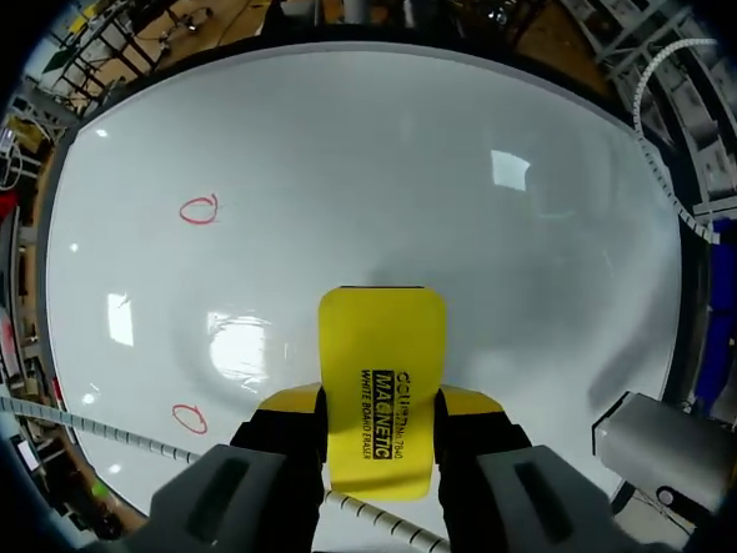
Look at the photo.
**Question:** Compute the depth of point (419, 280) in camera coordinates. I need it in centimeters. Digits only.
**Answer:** 15.3

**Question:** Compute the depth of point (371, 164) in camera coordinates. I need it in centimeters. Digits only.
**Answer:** 15.4

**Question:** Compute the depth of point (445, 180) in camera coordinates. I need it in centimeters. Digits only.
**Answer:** 15.3

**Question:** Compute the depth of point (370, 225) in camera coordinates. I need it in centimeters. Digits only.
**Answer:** 15.3

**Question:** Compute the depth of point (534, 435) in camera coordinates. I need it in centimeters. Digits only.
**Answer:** 14.9

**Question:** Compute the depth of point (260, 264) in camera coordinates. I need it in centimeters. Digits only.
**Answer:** 15.4

